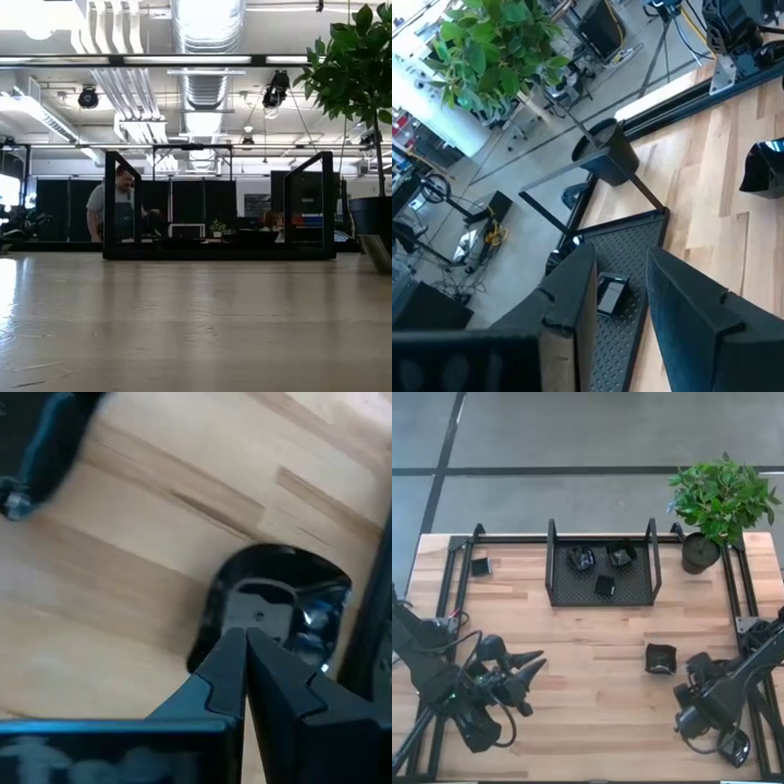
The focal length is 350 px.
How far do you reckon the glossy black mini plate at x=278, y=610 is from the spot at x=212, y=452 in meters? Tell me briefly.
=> approx 0.098 meters
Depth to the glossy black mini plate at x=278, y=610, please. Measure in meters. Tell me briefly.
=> Somewhere near 0.196 meters.
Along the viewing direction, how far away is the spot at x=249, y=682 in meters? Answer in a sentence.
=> I'd say 0.091 meters.
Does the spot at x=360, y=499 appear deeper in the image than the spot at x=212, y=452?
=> Yes.
